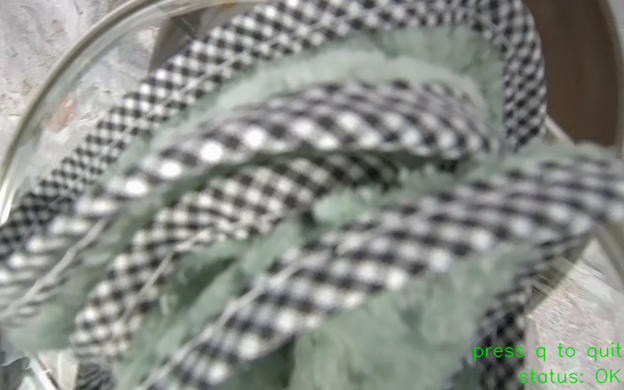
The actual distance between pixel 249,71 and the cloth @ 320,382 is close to 5.1 cm.
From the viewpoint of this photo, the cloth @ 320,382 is 7.0 cm away.
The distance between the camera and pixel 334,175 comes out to 6.9 cm.
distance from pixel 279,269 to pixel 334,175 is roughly 1.7 cm
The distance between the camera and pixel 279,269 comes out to 6.4 cm.
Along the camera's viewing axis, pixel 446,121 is 6.4 cm out.
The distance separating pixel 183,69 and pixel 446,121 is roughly 4.8 cm.
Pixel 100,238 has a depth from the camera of 7.4 cm.
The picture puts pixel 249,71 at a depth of 7.6 cm.
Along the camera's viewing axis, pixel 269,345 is 6.2 cm out.
